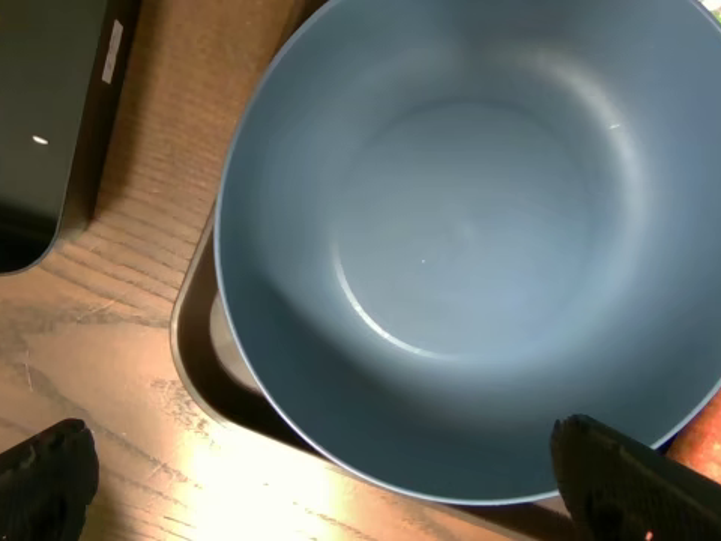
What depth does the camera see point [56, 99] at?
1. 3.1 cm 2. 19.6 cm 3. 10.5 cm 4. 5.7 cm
2.
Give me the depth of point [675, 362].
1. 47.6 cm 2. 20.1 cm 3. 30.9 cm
2.
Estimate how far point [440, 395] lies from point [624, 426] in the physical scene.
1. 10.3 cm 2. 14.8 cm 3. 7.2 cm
3.
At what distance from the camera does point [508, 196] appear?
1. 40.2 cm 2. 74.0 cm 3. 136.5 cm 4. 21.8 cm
4.
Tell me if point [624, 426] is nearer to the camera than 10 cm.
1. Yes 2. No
2.
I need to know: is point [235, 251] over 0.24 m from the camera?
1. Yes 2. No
2.
